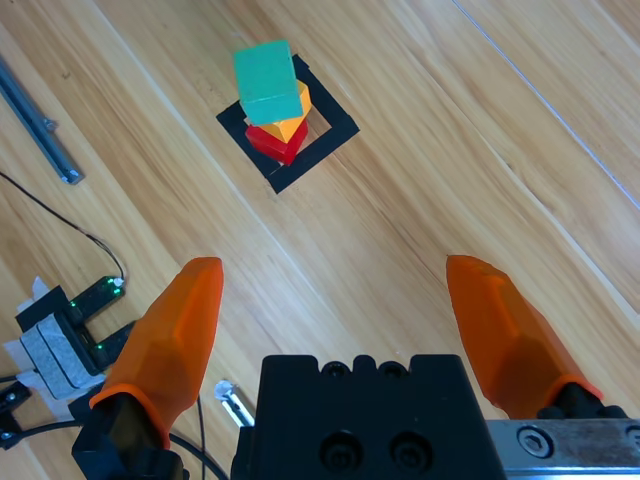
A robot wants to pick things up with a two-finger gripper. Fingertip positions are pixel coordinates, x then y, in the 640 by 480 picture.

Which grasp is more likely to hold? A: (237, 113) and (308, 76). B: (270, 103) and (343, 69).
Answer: A

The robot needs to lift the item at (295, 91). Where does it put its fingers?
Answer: [[233, 104], [313, 86]]

